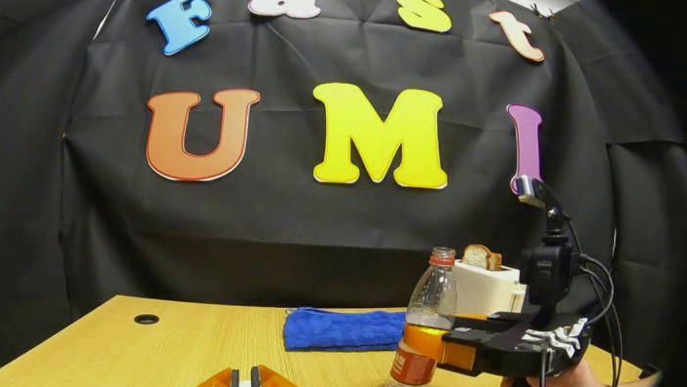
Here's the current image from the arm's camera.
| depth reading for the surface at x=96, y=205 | 63 centimeters |
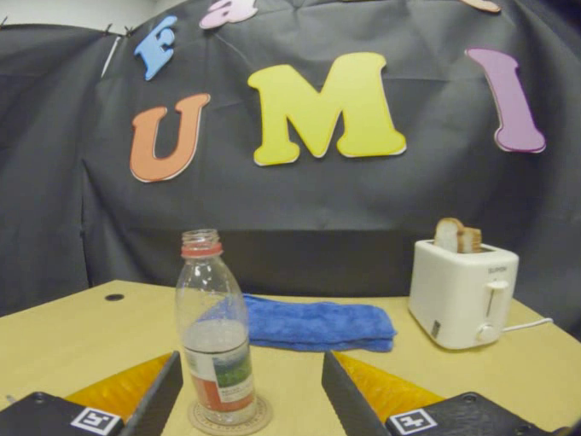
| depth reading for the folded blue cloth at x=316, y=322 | 45 centimeters |
